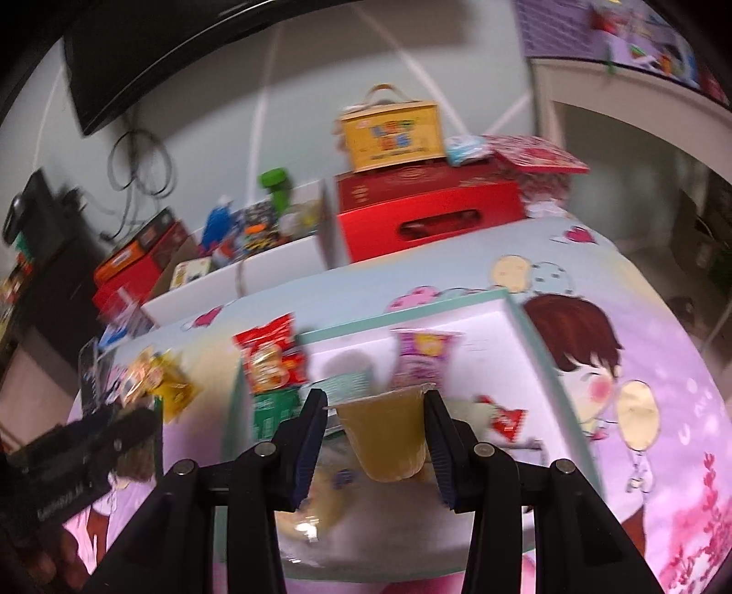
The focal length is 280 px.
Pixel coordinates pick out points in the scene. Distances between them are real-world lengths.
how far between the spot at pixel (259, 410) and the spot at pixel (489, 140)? 65.6 cm
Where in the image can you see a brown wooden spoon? Not visible
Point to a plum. Not in frame
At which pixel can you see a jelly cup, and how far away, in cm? (382, 433), 11.0 cm
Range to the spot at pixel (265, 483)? 6.3 cm
